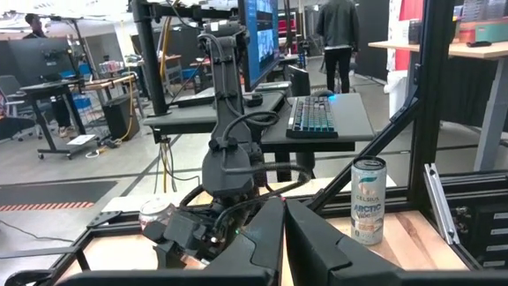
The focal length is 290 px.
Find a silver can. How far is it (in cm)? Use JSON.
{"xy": [369, 166], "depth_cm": 47.9}
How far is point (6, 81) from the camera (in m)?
3.397
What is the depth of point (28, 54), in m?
3.349
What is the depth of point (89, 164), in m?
3.431
